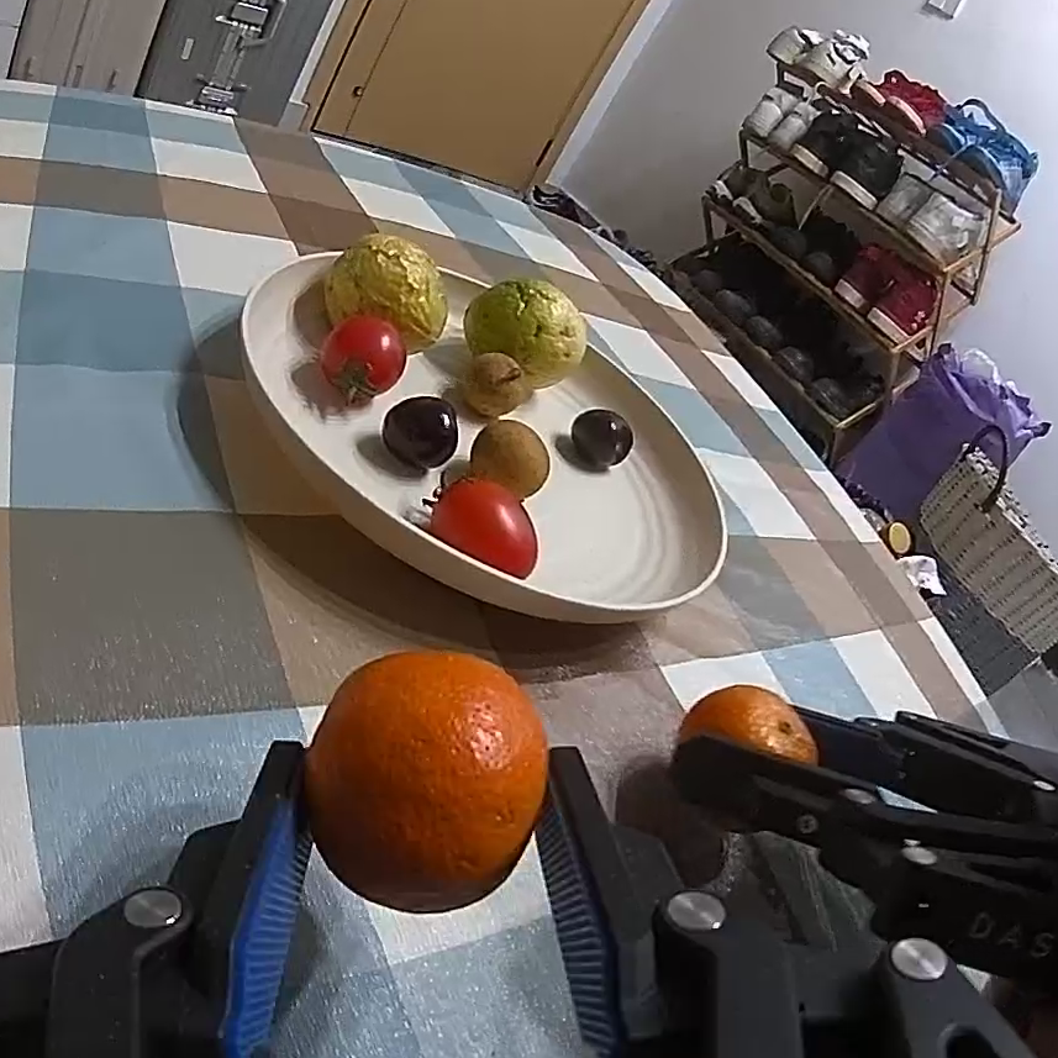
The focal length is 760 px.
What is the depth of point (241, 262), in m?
0.320
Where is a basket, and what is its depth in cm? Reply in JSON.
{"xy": [974, 526], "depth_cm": 94.5}
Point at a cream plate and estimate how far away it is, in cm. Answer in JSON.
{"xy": [631, 543], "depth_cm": 28.9}
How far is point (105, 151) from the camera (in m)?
0.354
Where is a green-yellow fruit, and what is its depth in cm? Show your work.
Pixel: (384, 275)
Opposite edges: (329, 269), (447, 308)
Span in the image = √((447 − 329)² + (308 − 269)²) = 124 px
Physical span ≈ 4.8 cm
Distance = focal length × physical span / span in the image = 760 × 4.8 / 124 = 29.4 cm
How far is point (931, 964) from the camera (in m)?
0.062
